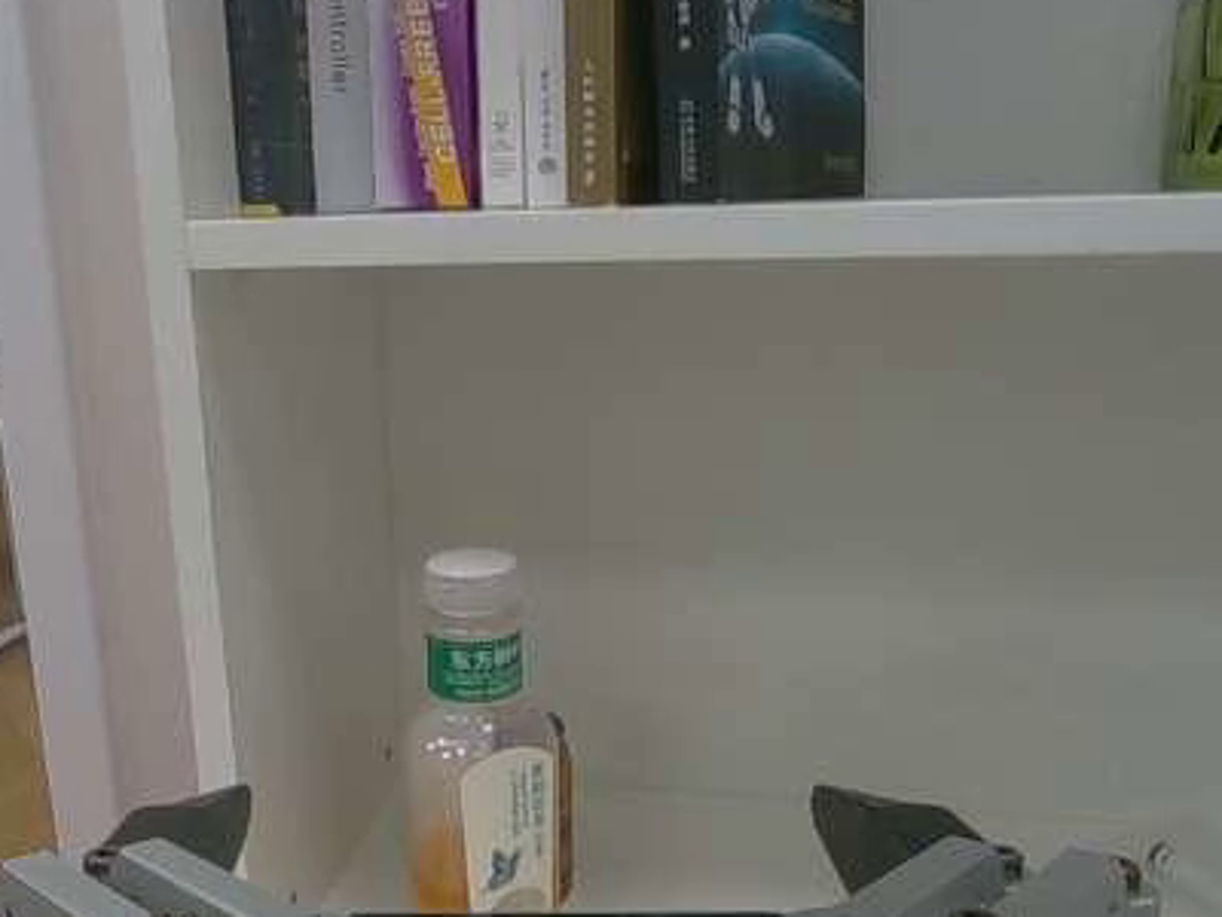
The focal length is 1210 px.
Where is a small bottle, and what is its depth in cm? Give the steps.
Pixel: (490, 784)
Edges: (403, 738), (561, 725)
Span in pixels = √((561 − 403)² + (738 − 725)²) = 159 px
True span ≈ 6.9 cm
Depth = focal length × true span / span in pixels = 1210 × 6.9 / 159 = 52.5 cm
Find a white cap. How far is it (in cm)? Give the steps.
Pixel: (471, 579)
Edges: (426, 585), (517, 585)
Span in pixels = 517 − 426 = 91 px
True span ≈ 3.8 cm
Depth = focal length × true span / span in pixels = 1210 × 3.8 / 91 = 50.5 cm
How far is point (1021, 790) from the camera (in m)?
0.674
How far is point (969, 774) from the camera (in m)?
0.679
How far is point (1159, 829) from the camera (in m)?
0.652
